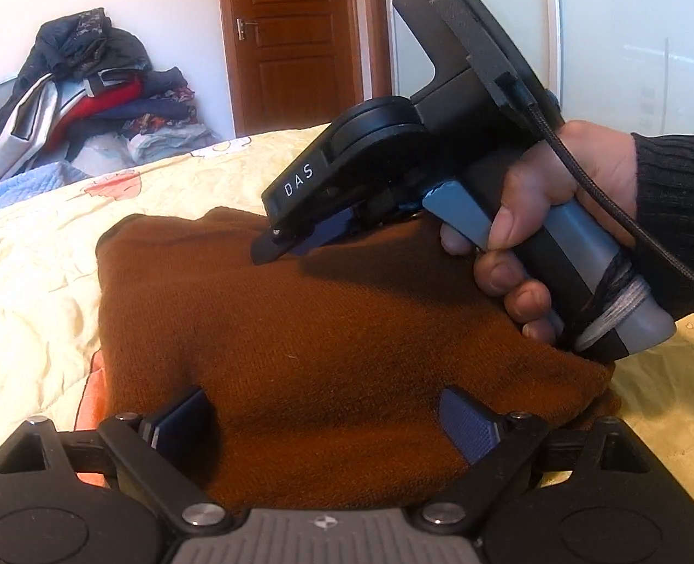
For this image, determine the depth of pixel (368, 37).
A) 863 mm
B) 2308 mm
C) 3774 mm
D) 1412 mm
D
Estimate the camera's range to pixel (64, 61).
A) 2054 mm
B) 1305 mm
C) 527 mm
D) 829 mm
B
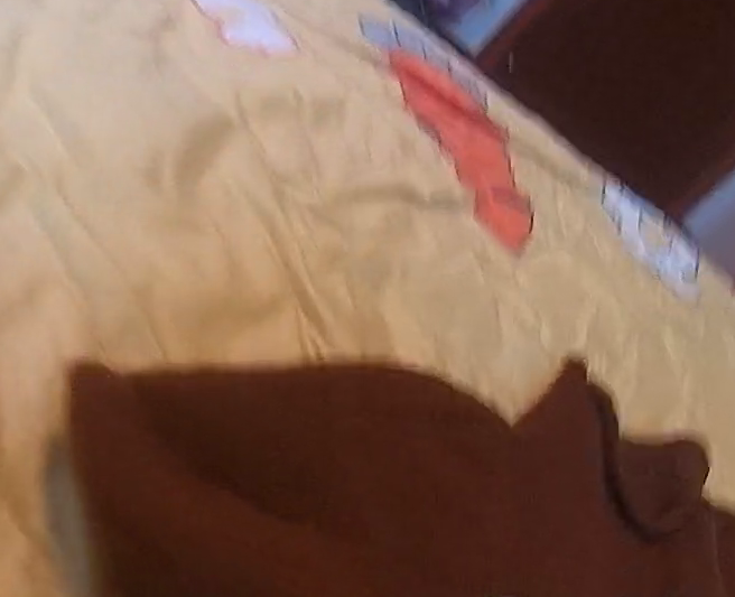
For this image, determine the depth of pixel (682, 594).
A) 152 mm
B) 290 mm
B
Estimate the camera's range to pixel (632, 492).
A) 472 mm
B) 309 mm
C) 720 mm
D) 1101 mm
B
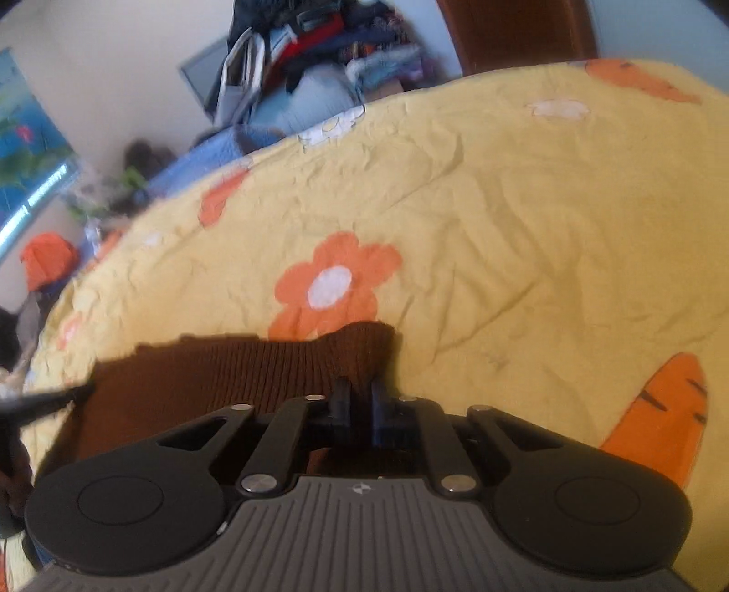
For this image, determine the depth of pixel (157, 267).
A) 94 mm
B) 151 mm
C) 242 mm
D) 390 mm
D
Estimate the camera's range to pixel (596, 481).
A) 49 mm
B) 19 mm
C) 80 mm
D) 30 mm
A
